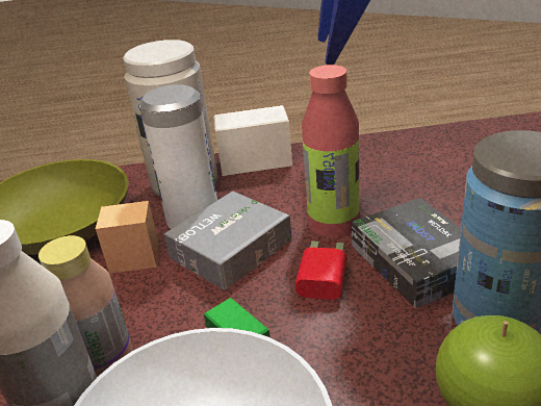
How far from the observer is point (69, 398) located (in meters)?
0.351

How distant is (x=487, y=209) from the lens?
35.1 centimetres

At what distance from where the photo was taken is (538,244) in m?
0.348

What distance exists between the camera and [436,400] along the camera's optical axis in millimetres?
375

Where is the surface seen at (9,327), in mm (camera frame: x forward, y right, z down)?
(311, -140, 67)

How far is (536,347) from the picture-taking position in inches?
12.87

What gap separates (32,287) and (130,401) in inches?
4.19

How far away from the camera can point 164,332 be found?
1.473 feet

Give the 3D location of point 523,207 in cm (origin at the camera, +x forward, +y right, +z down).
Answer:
(33.7, 14.6, 0.3)

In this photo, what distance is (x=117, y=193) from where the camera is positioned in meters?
0.598

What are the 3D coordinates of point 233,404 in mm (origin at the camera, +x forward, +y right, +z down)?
(380, -24, 132)

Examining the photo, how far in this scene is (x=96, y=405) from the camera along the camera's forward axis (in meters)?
0.359

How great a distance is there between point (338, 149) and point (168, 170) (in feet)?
0.498

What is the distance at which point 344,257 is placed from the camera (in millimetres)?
481
